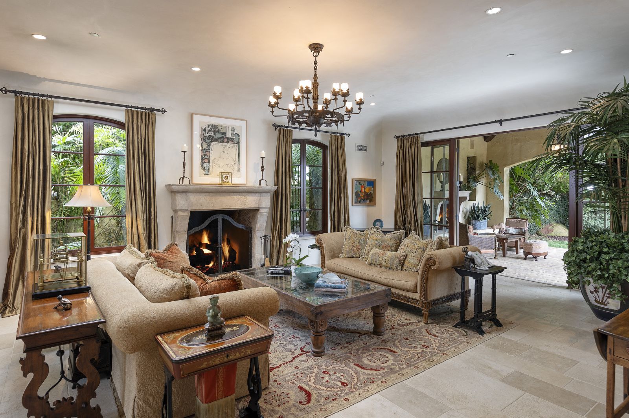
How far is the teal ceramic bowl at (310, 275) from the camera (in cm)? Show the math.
Opposite edges: (294, 270), (322, 270)
Real size ≈ 28.5 cm
Size in pixels = 322 − 294 = 28 px
Focal length ≈ 370 px
Distance = focal length × real size / size in pixels = 370 × 28.5 / 28 = 376.6 cm
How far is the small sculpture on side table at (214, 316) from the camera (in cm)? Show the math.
Opposite edges: (214, 295), (214, 337)
Real size ≈ 22.0 cm
Size in pixels = 337 − 295 = 42 px
Distance = focal length × real size / size in pixels = 370 × 22.0 / 42 = 193.8 cm
